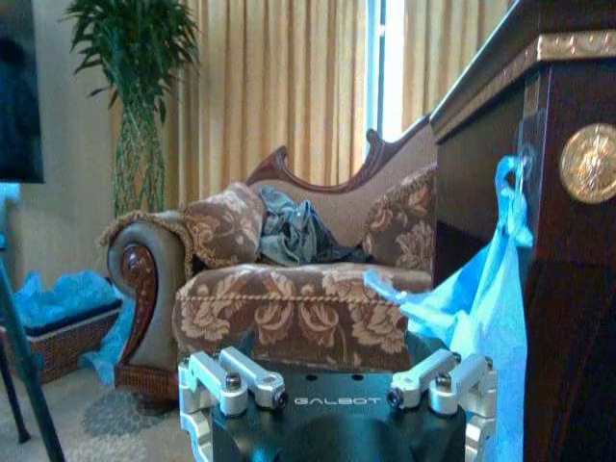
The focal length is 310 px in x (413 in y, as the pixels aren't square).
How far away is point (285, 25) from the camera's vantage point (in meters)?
2.526

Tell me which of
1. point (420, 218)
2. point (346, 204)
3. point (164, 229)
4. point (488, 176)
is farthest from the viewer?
point (346, 204)

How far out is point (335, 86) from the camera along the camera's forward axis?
2495 mm

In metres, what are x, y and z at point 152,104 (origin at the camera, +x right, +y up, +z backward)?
(-1.099, 0.693, -2.160)

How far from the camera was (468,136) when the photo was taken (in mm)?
462

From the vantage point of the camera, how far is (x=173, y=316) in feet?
3.721

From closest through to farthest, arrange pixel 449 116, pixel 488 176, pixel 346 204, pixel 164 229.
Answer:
pixel 488 176, pixel 449 116, pixel 164 229, pixel 346 204

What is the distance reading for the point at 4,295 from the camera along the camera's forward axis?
20.11 inches

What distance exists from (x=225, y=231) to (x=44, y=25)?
2.187 m

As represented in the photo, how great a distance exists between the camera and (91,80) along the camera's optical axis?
2.602 m

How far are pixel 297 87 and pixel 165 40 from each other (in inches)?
39.23

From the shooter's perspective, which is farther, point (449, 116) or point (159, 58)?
point (159, 58)

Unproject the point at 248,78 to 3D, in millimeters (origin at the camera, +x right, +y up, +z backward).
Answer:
(-530, 1018, -2663)

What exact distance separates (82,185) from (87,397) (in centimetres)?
175.3

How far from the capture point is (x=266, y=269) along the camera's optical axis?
1166 mm

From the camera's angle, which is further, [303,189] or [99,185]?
[99,185]

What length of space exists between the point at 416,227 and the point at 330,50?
4.833ft

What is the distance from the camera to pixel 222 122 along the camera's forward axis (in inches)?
109.33

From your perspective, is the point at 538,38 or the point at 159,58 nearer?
the point at 538,38

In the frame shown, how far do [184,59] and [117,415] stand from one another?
193.6 cm

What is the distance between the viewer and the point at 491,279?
0.933ft

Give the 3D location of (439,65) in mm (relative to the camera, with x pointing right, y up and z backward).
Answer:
(964, 966, -2336)

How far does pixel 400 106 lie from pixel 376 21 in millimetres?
534
